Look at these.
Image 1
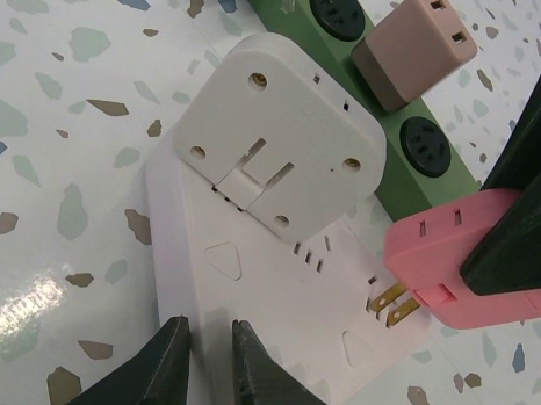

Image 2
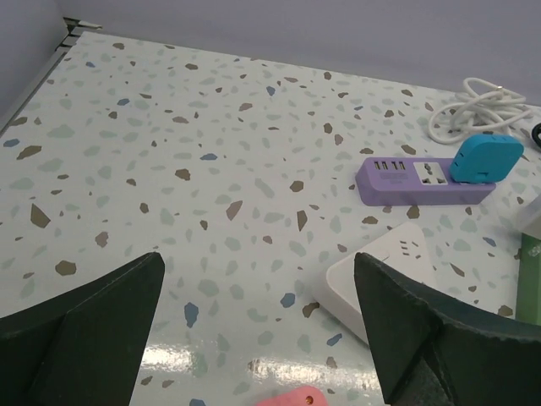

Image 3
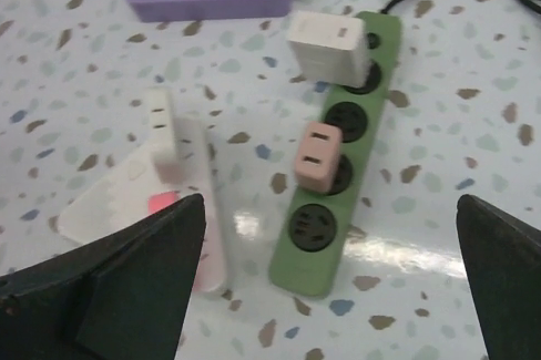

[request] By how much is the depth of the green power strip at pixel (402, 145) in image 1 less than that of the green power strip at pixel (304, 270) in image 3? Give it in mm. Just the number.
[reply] 73
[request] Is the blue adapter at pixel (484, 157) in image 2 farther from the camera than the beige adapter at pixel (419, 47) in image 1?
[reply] Yes.
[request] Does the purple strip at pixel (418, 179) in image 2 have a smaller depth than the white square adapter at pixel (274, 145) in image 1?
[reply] No.
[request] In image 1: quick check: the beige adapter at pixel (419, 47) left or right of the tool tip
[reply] right
